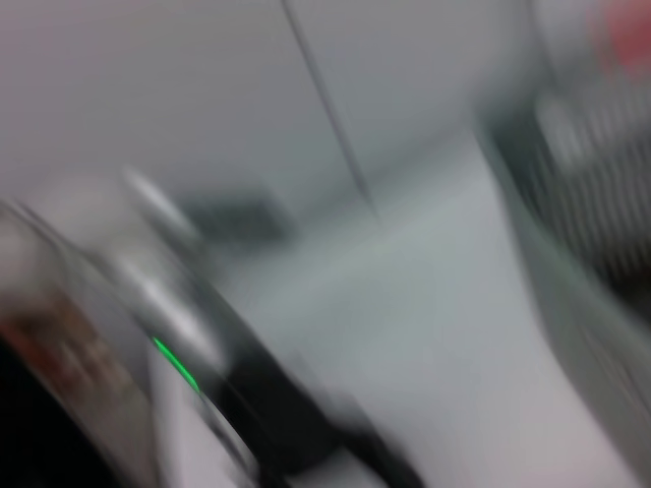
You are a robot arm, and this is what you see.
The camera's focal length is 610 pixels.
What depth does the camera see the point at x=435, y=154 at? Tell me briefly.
Approximately 30.4 inches.
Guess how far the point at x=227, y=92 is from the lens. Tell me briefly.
29.4 inches from the camera.
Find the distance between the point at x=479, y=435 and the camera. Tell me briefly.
Estimated at 18.8 inches.
